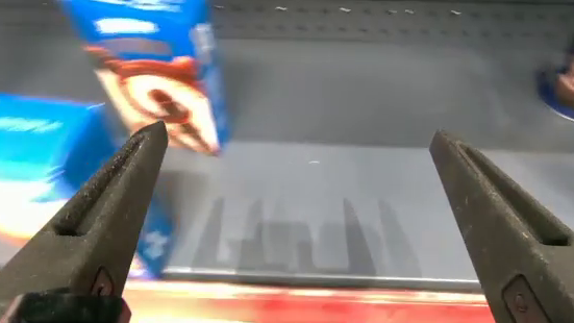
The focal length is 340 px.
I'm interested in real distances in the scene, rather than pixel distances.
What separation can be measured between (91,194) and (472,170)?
0.349ft

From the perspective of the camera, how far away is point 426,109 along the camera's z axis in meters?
0.358

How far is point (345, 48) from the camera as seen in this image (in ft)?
1.331

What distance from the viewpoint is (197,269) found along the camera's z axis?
0.253m

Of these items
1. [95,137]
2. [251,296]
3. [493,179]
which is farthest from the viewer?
[251,296]

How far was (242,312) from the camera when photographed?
0.258m

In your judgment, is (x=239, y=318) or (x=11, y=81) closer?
(x=239, y=318)

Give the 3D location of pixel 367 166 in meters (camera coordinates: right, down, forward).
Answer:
(0.073, 0.004, 0.314)

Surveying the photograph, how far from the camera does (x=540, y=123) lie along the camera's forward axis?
1.177ft

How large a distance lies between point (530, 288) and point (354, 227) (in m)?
0.203

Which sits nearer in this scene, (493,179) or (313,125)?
(493,179)

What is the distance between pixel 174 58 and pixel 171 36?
1.7 cm

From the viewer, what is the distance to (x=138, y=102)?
261 mm

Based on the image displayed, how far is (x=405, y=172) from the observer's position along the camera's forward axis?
0.313 metres

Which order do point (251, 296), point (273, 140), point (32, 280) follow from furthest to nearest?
1. point (273, 140)
2. point (251, 296)
3. point (32, 280)

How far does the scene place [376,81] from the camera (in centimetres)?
37.6

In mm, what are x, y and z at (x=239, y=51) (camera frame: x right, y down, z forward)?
(-56, -128, 393)

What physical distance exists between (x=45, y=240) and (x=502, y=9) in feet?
1.552

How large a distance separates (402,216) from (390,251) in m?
0.034

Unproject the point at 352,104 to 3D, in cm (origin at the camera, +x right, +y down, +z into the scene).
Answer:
(6.8, -5.9, 35.6)

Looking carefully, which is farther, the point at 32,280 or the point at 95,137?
the point at 95,137

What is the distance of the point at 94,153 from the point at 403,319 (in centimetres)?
24.0

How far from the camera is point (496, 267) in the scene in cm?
9.1
